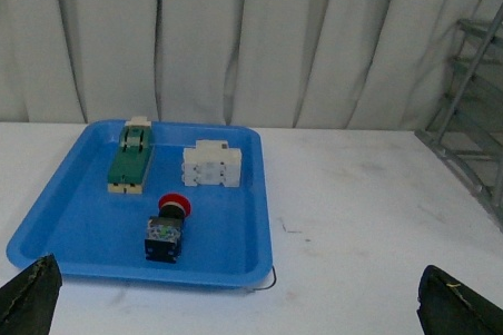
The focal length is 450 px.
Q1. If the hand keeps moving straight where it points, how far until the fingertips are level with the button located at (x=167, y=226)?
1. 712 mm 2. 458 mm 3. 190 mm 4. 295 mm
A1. 4

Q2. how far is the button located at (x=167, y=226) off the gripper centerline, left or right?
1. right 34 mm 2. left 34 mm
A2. 2

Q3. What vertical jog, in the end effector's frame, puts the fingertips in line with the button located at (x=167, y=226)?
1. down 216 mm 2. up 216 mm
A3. 1

